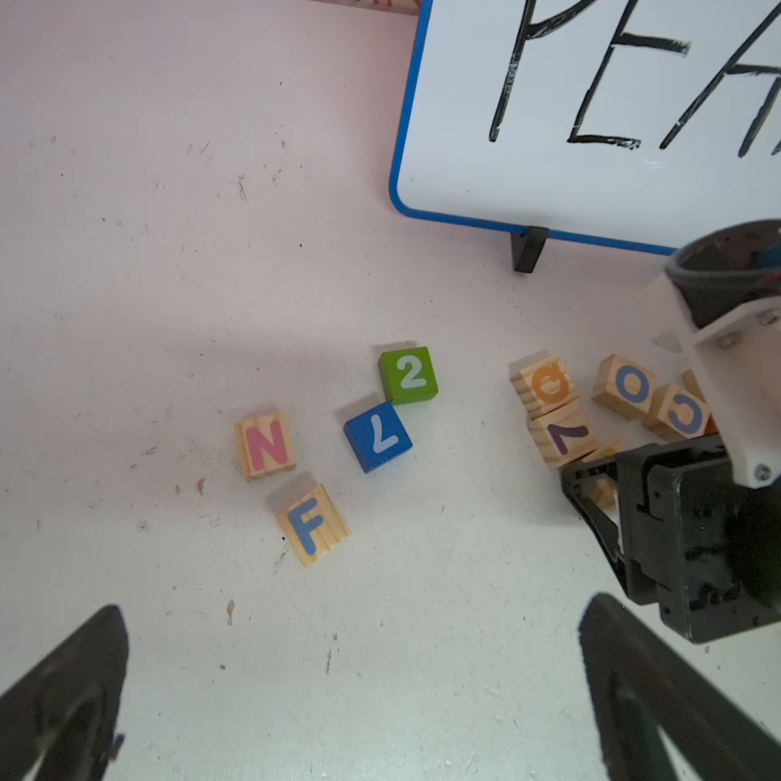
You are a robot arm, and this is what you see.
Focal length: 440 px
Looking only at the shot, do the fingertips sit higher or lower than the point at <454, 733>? The fingertips are higher in the shot.
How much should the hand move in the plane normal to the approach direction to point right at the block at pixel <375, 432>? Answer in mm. You'd move 23 mm to the right and 49 mm down.
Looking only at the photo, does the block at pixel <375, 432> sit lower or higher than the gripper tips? In the photo, the block at pixel <375, 432> appears higher than the gripper tips.
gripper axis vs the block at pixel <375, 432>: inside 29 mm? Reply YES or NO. NO.
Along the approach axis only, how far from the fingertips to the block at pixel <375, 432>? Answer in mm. Close to 150 mm.
